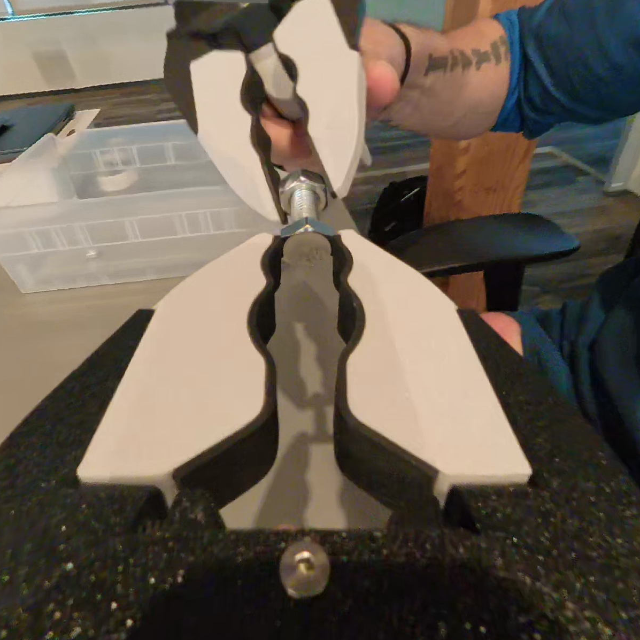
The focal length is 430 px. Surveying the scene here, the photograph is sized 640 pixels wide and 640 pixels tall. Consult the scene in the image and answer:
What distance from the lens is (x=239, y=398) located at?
0.248 feet

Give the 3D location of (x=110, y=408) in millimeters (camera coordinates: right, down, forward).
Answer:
(-35, 14, 73)

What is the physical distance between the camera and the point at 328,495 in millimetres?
272

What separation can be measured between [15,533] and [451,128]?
1.468 ft

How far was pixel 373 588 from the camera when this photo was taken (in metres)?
0.051

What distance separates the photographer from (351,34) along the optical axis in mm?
151

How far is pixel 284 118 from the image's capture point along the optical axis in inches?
8.51

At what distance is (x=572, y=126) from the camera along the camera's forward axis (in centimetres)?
282.3

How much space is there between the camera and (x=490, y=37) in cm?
37.7

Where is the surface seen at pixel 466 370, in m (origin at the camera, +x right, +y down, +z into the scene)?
(0.027, 0.008, 0.082)

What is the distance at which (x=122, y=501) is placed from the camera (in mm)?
62

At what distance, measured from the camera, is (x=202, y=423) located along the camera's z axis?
71 mm

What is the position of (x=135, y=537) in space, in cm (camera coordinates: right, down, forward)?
(-2.4, 2.7, 5.9)
